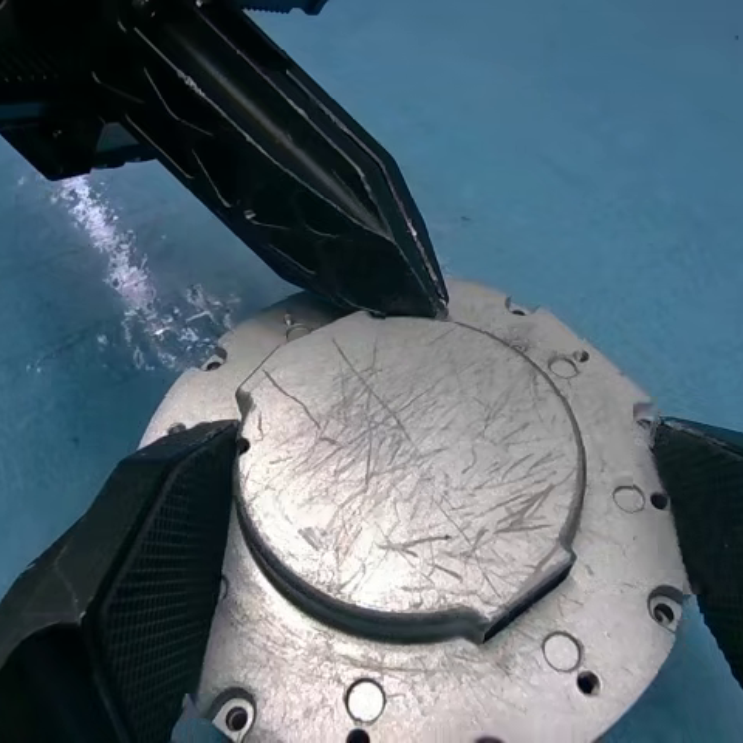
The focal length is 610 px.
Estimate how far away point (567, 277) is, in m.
0.207
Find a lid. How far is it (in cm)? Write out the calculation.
Pixel: (410, 449)
Edges: (237, 480), (585, 480)
Size in pixels = 585 - 237 = 348 px
Actual size ≈ 5.4 cm
Distance = focal length · actual size / size in pixels = 610 · 5.4 / 348 = 9.5 cm
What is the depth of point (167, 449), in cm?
8.5
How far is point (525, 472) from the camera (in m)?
0.093
